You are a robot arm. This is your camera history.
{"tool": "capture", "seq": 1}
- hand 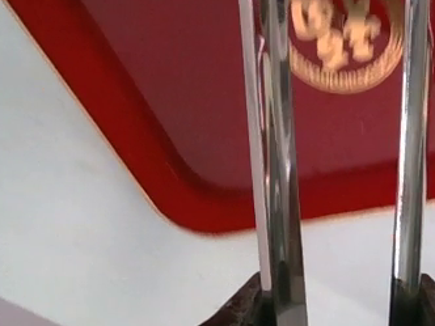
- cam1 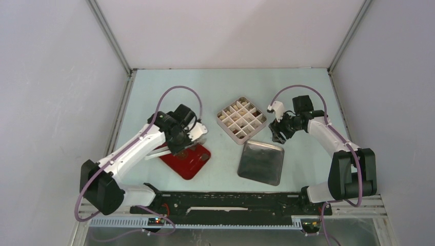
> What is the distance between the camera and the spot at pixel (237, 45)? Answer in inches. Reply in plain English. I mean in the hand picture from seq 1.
The depth is 10 inches.
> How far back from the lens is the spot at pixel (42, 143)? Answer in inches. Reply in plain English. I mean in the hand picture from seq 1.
I'd say 13 inches.
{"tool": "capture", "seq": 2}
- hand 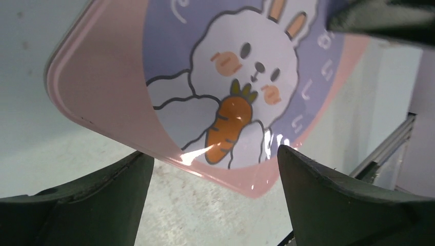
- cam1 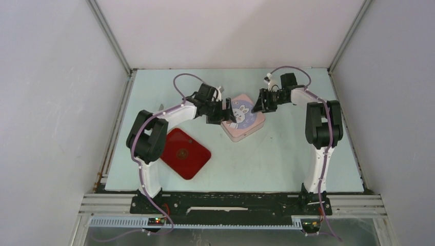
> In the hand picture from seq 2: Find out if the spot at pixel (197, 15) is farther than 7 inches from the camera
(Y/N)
N.
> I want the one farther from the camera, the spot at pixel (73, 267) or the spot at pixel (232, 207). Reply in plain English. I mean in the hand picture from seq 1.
Farther: the spot at pixel (73, 267)
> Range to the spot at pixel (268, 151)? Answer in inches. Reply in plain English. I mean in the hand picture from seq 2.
Estimated at 7 inches.
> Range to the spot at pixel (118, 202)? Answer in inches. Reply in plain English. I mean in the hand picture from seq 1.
About 13 inches.
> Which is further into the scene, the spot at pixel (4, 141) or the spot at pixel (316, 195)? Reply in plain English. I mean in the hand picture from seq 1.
I think the spot at pixel (4, 141).
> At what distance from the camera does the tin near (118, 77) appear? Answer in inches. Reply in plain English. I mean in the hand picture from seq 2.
4 inches.
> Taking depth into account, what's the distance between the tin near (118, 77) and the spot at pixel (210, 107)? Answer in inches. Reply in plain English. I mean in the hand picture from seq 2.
They're about 2 inches apart.
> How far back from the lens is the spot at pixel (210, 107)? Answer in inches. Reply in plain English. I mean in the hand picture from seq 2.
Approximately 5 inches.
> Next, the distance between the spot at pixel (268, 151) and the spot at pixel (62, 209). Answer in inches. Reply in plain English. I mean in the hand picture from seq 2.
~6 inches
